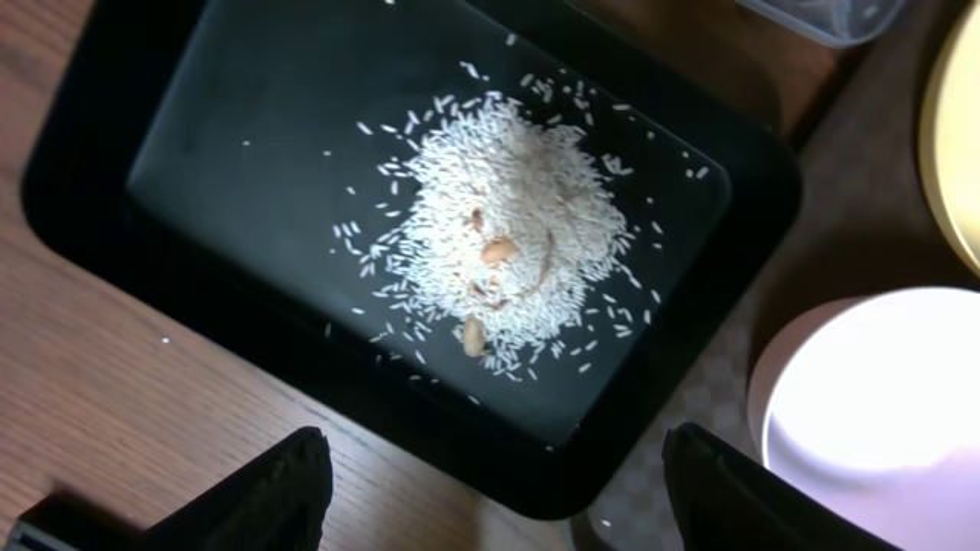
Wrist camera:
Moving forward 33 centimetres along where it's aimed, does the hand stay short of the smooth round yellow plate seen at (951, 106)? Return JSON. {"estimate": false}
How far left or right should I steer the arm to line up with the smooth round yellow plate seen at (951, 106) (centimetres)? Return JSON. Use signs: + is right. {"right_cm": 20}
